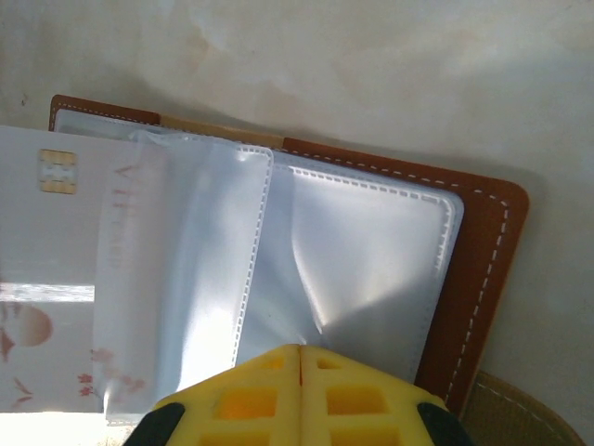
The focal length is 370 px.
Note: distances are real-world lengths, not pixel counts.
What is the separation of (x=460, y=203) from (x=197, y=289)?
0.073 m

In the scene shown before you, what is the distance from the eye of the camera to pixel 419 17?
83 millimetres

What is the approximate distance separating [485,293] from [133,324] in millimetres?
93

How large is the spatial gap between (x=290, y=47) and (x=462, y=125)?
5.0 cm

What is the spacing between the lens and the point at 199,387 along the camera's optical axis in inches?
2.73

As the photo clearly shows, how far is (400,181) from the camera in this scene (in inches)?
3.24

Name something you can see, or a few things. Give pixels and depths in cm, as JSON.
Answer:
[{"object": "gold chip", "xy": [58, 173], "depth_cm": 9.2}]

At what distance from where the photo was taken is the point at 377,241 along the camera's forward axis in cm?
8.3

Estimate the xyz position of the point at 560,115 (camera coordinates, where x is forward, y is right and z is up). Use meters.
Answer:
(0.071, 0.052, 0.022)

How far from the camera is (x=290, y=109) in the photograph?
9.9 cm

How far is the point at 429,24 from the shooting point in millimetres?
82

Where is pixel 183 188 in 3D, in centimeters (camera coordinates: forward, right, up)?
(10.2, -3.2, 1.1)

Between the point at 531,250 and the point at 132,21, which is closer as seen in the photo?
the point at 531,250

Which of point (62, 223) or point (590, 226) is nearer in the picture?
point (590, 226)

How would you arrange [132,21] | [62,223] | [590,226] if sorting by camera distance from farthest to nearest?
[132,21] > [62,223] > [590,226]

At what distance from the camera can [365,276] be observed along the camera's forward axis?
8.5 cm

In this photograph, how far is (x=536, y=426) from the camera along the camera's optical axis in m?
0.075

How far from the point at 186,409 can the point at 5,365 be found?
6.8 cm
